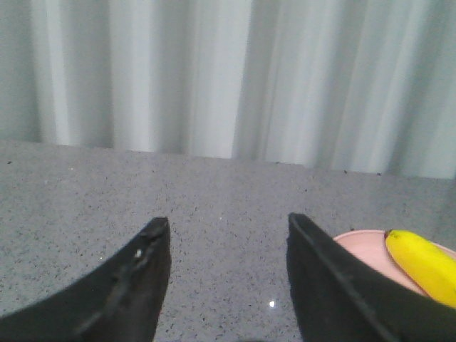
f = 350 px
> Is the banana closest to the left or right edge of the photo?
right
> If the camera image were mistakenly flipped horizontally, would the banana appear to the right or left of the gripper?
left
